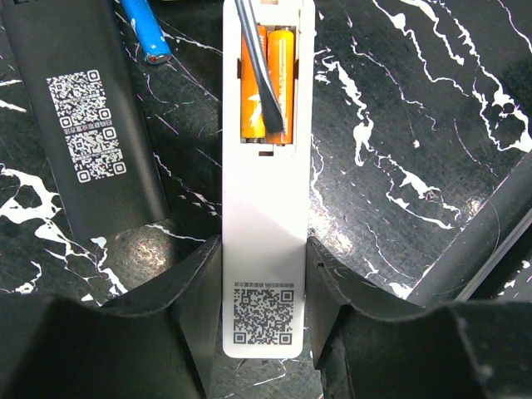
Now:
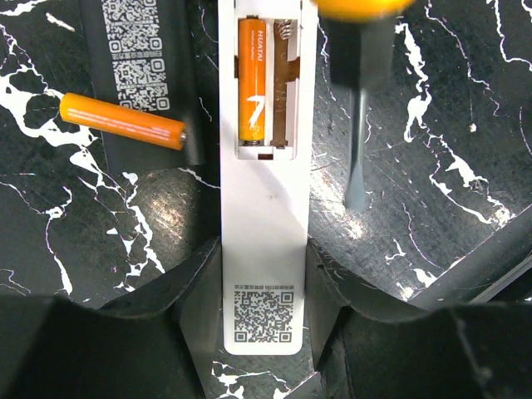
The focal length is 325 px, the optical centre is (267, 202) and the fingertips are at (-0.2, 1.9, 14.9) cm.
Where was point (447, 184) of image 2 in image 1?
[404, 199]
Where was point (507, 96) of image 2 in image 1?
[440, 112]
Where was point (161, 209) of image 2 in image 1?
[134, 268]
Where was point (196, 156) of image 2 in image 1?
[161, 212]
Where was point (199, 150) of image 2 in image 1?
[163, 206]
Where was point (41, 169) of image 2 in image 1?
[7, 248]
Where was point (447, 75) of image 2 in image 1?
[383, 100]
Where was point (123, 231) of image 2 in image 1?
[98, 295]
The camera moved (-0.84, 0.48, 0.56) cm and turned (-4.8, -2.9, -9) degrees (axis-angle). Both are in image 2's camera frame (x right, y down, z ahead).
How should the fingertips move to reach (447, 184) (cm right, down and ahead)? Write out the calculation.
Same point in image 1: (404, 199)
Lens distortion: small
Corrected for the turn = (404, 199) rotated by (4.8, 2.9, 9) degrees = (425, 195)
Shift in x = 425 - 447 = -22 px
Pixels from centre = 425 - 267 = 158 px
Depth = (focal length · move right - pixels from centre · move ahead) / shift = (325 · (-0.84) - 158 · 0.56) / (-22) = (-273 - 88.48) / (-22) = -361.48 / (-22) = 16.4 cm
Right of the camera = (x - centre x) · depth / focal length = (447 - 267) · 16.4 / 325 = 9.1 cm
Down from the camera = (y - centre y) · depth / focal length = (184 - 202) · 16.4 / 325 = -0.9 cm
From the fingertips = (right, down, depth) - fingertips = (9.1, -0.9, 16.4) - (-0.2, 1.9, 14.9) = (9.3, -2.8, 1.5) cm
Between the fingers? no
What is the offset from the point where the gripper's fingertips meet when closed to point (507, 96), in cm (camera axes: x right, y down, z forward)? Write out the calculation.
Same point in image 1: (440, 112)
Lens distortion: small
Corrected for the turn = (440, 112) rotated by (4.8, 2.9, 9) degrees = (481, 110)
Shift in x = 481 - 507 = -26 px
Pixels from centre = 481 - 267 = 214 px
Depth = (focal length · move right - pixels from centre · move ahead) / shift = (325 · (-0.84) - 214 · 0.56) / (-26) = (-273 - 119.84) / (-26) = -392.84 / (-26) = 15.1 cm
Right of the camera ≈ 11.3 cm
Down from the camera ≈ -5.0 cm
From the fingertips = (right, down, depth) - fingertips = (11.3, -5.0, 15.1) - (-0.2, 1.9, 14.9) = (11.5, -6.9, 0.2) cm
Between the fingers? no
